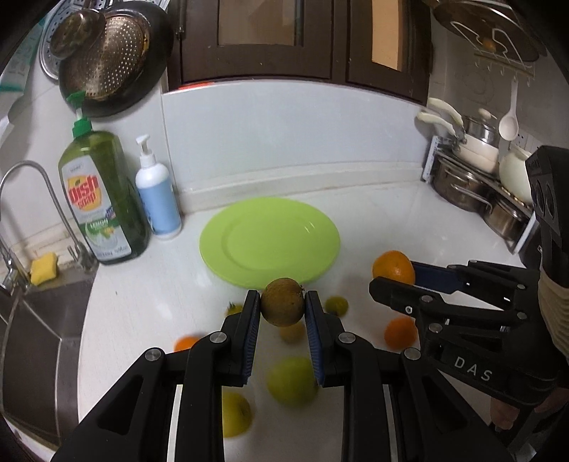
### Reading across the image the way English is read, which one comes later, the dish soap bottle at 101,198 or the brown kiwi? Format: JSON
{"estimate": "the brown kiwi"}

### Adding atmospheric haze in post, where far objects fade toward gray, which of the dish soap bottle at 101,198 or the brown kiwi would fade more toward gray? Format: JSON
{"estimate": "the dish soap bottle"}

### Scrolling through this picture from its lower end, which of the brown kiwi or the dish soap bottle at 101,198 do you come across first? Format: JSON
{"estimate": "the brown kiwi"}

### Suppose two grippers wait at opposite side edges of the image. Which one, left or right, has the shorter reach to the dish soap bottle at 101,198? Format: JSON
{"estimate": "left"}

